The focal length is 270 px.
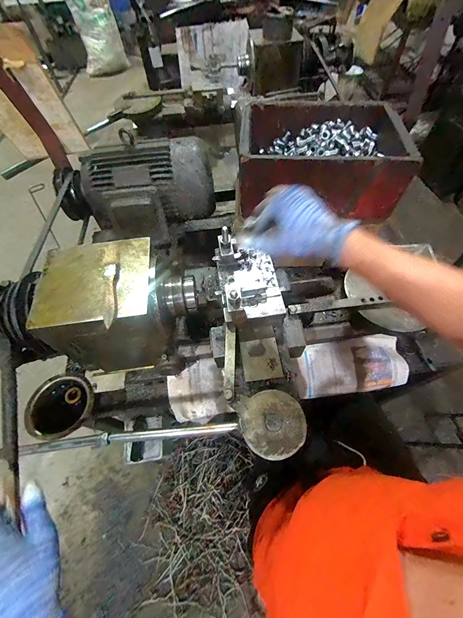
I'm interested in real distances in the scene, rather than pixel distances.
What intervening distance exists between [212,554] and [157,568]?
0.208m

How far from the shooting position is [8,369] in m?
0.434

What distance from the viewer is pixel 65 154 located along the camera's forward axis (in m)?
0.782

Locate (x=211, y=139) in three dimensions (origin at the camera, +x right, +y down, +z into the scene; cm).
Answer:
(-10.1, -87.4, 137.1)

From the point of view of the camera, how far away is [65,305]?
1.276ft

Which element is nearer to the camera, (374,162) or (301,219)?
(301,219)

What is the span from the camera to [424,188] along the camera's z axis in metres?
2.010

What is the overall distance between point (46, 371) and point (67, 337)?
1.826 feet

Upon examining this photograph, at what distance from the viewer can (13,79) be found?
597 millimetres

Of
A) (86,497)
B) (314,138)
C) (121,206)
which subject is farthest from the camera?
(86,497)

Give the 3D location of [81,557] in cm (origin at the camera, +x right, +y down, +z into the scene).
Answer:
(-57.9, 95.6, 102.4)

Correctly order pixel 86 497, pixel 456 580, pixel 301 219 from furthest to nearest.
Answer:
pixel 86 497 → pixel 301 219 → pixel 456 580

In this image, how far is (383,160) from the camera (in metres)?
0.516

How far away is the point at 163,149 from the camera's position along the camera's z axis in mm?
614

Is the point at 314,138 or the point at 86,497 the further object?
the point at 86,497

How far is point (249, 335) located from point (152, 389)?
299mm

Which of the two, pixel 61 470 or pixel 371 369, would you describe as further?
pixel 61 470

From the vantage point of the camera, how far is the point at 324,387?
1.971 ft

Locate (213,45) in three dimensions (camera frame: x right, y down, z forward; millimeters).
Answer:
(-146, -2081, 2105)

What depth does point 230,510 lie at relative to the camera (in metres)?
1.023

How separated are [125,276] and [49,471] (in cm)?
118.8

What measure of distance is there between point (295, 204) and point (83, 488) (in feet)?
4.634

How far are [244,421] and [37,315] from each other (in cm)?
34.6
